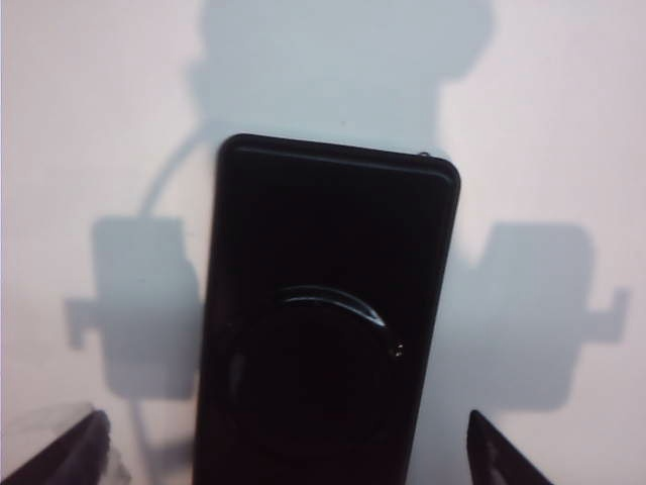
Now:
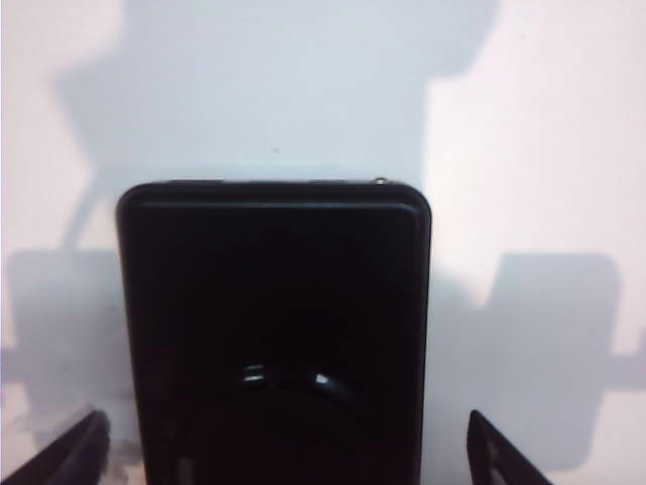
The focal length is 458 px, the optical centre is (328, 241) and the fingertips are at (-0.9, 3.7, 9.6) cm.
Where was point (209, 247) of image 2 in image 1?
[287, 189]
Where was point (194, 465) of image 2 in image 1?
[245, 360]
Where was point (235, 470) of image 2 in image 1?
[276, 370]
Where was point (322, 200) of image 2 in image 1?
[380, 163]
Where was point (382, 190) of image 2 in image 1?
[425, 160]
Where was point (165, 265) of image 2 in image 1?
[250, 199]
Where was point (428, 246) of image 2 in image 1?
[454, 209]
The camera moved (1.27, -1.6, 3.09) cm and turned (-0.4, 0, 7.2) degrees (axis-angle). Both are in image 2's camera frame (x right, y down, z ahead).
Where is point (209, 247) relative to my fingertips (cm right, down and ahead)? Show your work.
Match in image 1: (287, 189)
Lens distortion: small
Corrected for the turn = (287, 189) rotated by (0.4, 0, -7.2) degrees = (281, 191)
Disparity in x = 281 - 209 = 72 px
Pixels from centre = 281 - 328 = -47 px
Depth = (focal length * move right - pixels from centre * move ahead) / disparity = (458 * 1.27 - (-47) * 3.09) / 72 = (581.66 - (-145.23)) / 72 = 726.89 / 72 = 10.1 cm
Right of the camera = (x - centre x) * depth / focal length = (209 - 328) * 10.1 / 458 = -2.6 cm
Down from the camera = (y - centre y) * depth / focal length = (247 - 241) * 10.1 / 458 = 0.1 cm
From the fingertips = (right, down, depth) - fingertips = (-2.6, 0.1, 10.1) - (-0.9, 3.7, 9.6) = (-1.7, -3.6, 0.5) cm
Would the fingertips close on that exact spot? no
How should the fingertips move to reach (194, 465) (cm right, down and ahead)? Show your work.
Match in image 1: (245, 360)
Lens distortion: small
Corrected for the turn = (245, 360) rotated by (0.4, 0, -7.2) degrees = (260, 366)
Disparity in y = 366 - 465 = -99 px
Pixels from centre = 366 - 241 = 125 px
Depth = (focal length * move down - pixels from centre * move ahead) / disparity = (458 * (-1.6) - 125 * 3.09) / (-99) = (-732.8 - 386.25) / (-99) = -1119.05 / (-99) = 11.3 cm
Right of the camera = (x - centre x) * depth / focal length = (194 - 328) * 11.3 / 458 = -3.3 cm
Down from the camera = (y - centre y) * depth / focal length = (465 - 241) * 11.3 / 458 = 5.5 cm
From the fingertips = (right, down, depth) - fingertips = (-3.3, 5.5, 11.3) - (-0.9, 3.7, 9.6) = (-2.4, 1.8, 1.7) cm
Would the fingertips close on that exact spot? no
